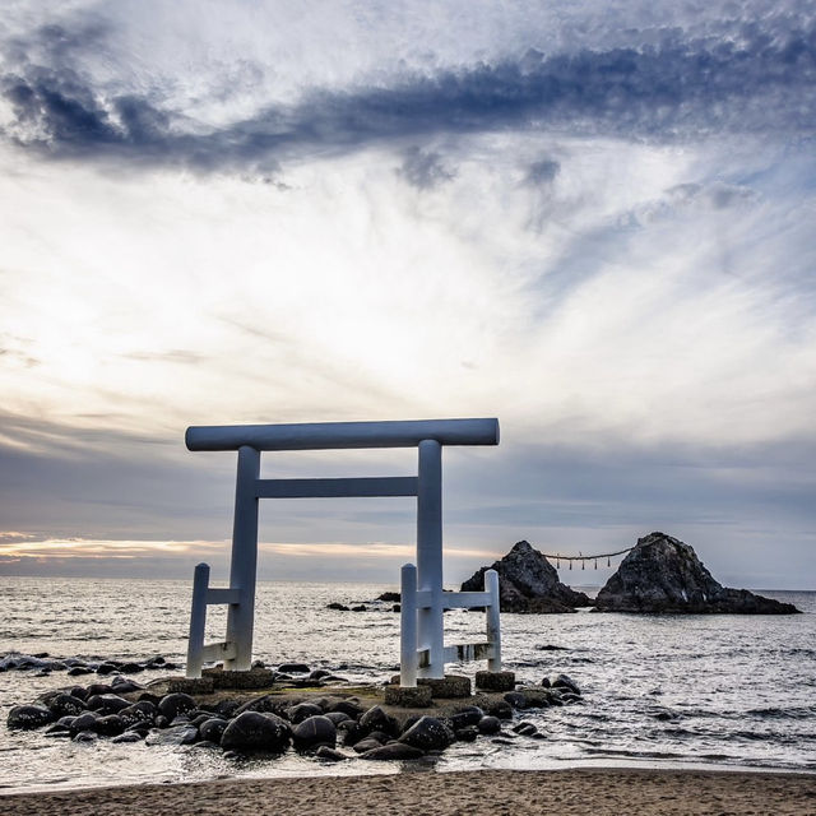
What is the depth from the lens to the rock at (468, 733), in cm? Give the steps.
Opposite edges: (455, 737), (478, 732)
Physical size across the line of sight ~ 30.8 cm
Size in pixels = sqrt((478 - 455)**2 + (737 - 732)**2) = 24 px
Focal length ~ 750 px
Depth = focal length * physical size / size in pixels = 750 * 30.8 / 24 = 962.5 cm
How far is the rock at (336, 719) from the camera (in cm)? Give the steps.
Opposite edges: (327, 712), (343, 728)
Physical size across the line of sight ~ 29.8 cm
Size in pixels = sqrt((343 - 327)**2 + (728 - 712)**2) = 23 px
Depth = focal length * physical size / size in pixels = 750 * 29.8 / 23 = 971.7 cm
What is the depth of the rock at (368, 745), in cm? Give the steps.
Opposite edges: (377, 738), (361, 755)
Physical size across the line of sight ~ 28.1 cm
Size in pixels = sqrt((377 - 361)**2 + (755 - 738)**2) = 23 px
Depth = focal length * physical size / size in pixels = 750 * 28.1 / 23 = 916.3 cm
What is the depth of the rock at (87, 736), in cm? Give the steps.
Opposite edges: (73, 737), (98, 737)
Physical size across the line of sight ~ 32.8 cm
Size in pixels = 98 - 73 = 25 px
Depth = focal length * physical size / size in pixels = 750 * 32.8 / 25 = 984.0 cm
